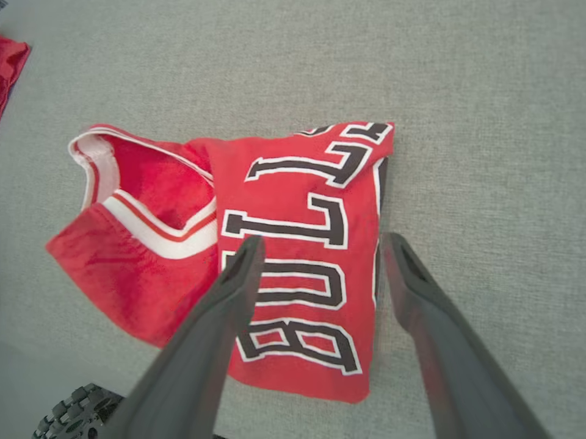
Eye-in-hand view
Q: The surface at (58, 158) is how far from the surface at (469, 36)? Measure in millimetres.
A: about 369 millimetres
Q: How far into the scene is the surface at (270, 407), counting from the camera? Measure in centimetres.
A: about 20.4 centimetres
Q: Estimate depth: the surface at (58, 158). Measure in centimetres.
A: about 30.4 centimetres
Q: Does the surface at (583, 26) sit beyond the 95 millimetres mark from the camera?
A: yep
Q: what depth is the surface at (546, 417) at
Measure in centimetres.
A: about 14.5 centimetres
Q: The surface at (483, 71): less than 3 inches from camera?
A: nope
